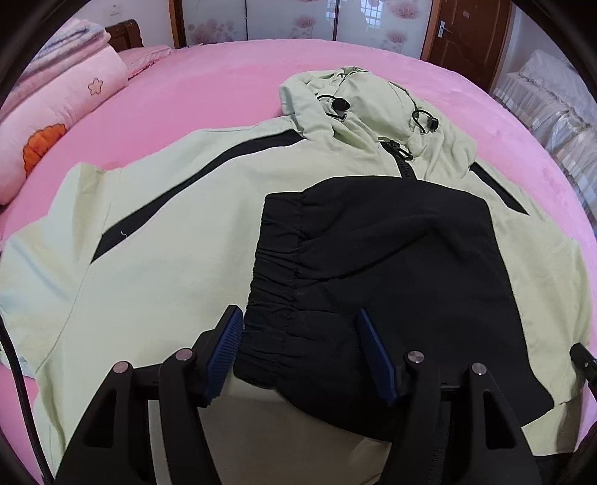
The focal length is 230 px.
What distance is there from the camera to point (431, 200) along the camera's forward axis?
0.128 meters

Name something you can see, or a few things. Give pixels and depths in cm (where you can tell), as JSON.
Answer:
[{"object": "pink floral pillow", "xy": [48, 123]}, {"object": "pink bedspread", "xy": [231, 70], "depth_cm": 38.4}, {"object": "wardrobe doors", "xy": [290, 19]}]

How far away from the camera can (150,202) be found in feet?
0.487

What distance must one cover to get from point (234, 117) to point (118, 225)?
0.593 ft

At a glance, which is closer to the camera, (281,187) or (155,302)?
(155,302)

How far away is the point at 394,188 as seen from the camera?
0.134 meters

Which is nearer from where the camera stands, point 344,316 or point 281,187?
point 344,316

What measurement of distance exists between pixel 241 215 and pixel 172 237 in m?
0.046

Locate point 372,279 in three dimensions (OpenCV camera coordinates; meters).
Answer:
(0.040, 0.014, 0.115)

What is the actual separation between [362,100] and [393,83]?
13.2 cm

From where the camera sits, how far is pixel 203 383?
6.2 cm

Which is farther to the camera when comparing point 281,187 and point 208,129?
point 208,129

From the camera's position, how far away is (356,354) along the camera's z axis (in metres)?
0.095

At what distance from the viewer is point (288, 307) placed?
0.107 metres

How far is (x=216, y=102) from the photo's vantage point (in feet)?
0.865

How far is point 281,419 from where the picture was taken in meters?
0.082

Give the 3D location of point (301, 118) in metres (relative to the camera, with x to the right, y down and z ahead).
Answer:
(0.004, -0.125, 0.189)

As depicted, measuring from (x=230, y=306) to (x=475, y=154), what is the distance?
0.280 metres
